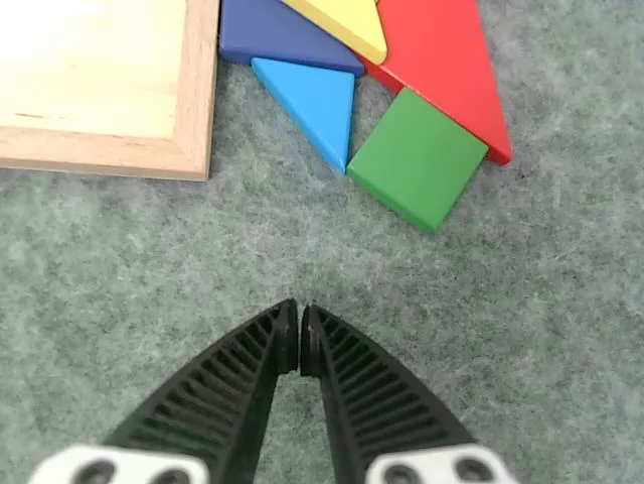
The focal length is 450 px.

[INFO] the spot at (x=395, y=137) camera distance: 14 centimeters
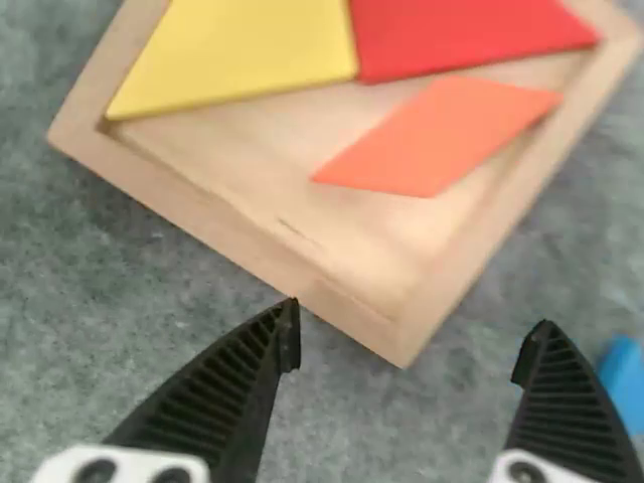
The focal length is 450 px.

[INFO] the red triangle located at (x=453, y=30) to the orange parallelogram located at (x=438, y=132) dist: 3 centimeters
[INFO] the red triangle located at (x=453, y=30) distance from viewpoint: 12 centimeters
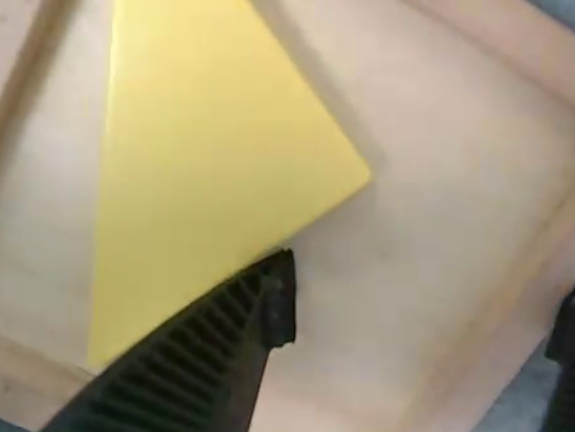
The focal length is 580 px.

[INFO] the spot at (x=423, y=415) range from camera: 13 centimeters
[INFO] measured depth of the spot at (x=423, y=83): 11 centimeters
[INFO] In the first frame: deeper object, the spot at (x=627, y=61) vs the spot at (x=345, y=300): the spot at (x=627, y=61)
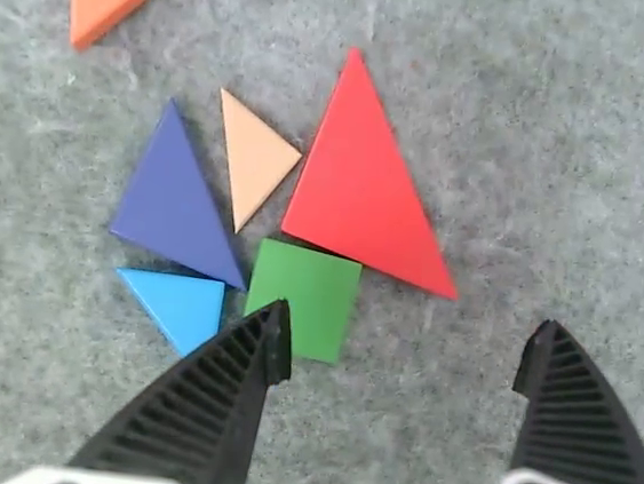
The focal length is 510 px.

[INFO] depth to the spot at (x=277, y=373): 12 centimeters
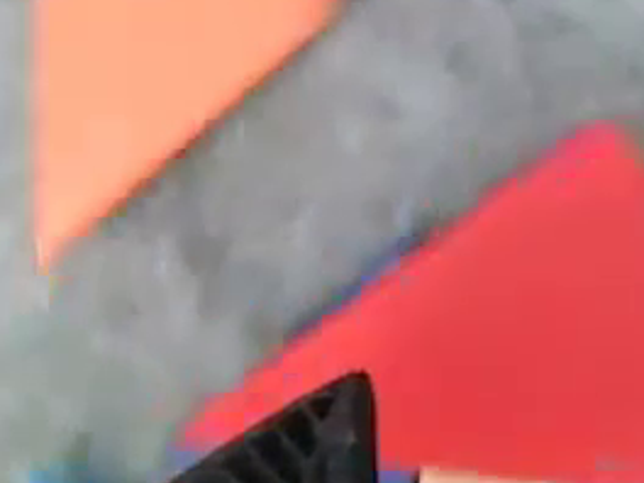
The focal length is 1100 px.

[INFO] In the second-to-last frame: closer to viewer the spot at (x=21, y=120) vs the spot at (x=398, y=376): the spot at (x=21, y=120)
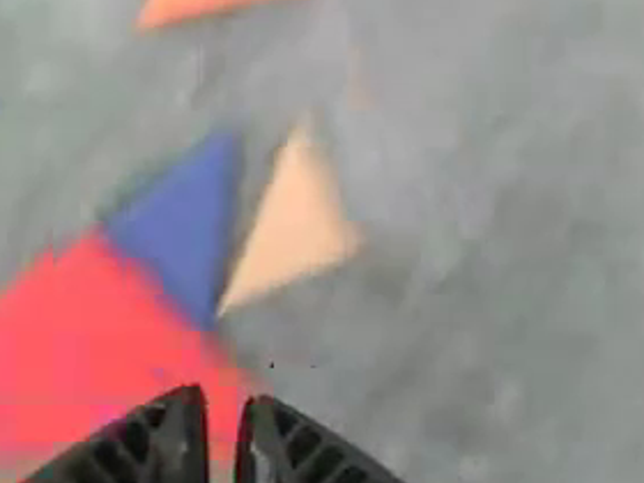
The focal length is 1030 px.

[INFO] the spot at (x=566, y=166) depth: 27 centimeters
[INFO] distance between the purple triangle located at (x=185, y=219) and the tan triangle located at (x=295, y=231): 3 centimeters
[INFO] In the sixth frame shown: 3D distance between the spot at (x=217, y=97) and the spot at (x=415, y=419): 9 centimeters
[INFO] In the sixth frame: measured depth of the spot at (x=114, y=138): 23 centimeters
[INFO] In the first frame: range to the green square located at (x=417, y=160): 14 centimeters
